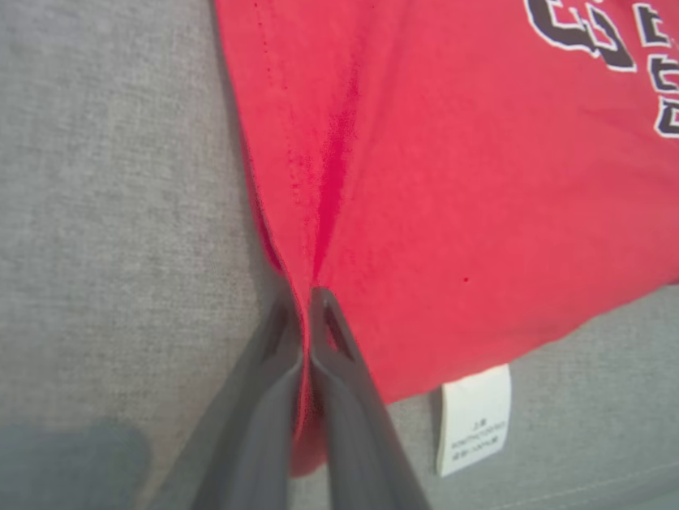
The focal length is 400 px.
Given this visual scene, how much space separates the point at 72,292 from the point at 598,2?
0.887ft

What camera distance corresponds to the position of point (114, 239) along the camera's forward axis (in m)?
0.09

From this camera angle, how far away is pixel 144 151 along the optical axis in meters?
0.09

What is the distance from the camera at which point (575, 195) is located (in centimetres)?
16.2

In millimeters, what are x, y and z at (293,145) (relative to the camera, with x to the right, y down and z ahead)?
(-13, -29, 108)

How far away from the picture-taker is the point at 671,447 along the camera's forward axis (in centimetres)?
18.1

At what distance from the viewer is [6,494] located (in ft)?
0.23

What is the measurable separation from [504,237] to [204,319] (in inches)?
4.04

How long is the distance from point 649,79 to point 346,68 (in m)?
0.19

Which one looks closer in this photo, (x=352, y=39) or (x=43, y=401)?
(x=43, y=401)

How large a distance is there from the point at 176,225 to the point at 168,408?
43 mm

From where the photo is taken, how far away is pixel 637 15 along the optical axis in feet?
0.76

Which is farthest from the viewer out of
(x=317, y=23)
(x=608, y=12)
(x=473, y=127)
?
(x=608, y=12)

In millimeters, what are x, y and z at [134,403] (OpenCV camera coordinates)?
(-46, 33, 84)

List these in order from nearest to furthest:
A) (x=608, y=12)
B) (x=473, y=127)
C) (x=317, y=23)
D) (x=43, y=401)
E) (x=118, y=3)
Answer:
1. (x=43, y=401)
2. (x=118, y=3)
3. (x=317, y=23)
4. (x=473, y=127)
5. (x=608, y=12)

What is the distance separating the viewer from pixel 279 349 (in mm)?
83

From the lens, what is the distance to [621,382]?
0.549ft

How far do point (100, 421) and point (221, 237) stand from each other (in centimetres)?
4.9

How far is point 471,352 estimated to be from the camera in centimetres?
12.7

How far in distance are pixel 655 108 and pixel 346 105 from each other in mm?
186

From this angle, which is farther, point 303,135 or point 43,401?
point 303,135

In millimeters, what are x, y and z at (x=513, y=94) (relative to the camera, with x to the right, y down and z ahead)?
(67, -62, 159)

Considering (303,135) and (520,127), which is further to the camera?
(520,127)
